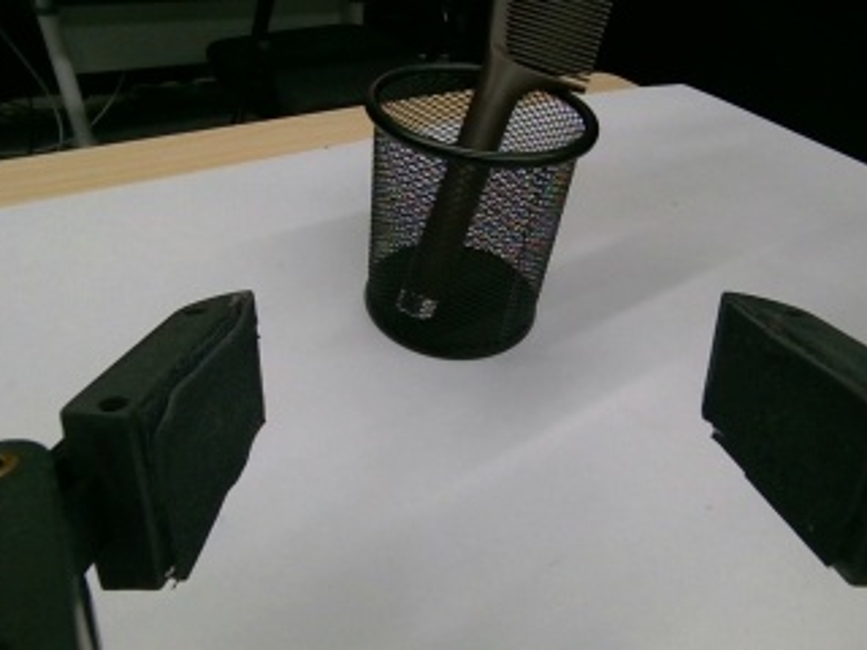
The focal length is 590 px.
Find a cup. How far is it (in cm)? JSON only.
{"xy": [478, 231], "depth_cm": 22.0}
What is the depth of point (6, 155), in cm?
151.5
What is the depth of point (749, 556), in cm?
20.6
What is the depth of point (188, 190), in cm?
33.9
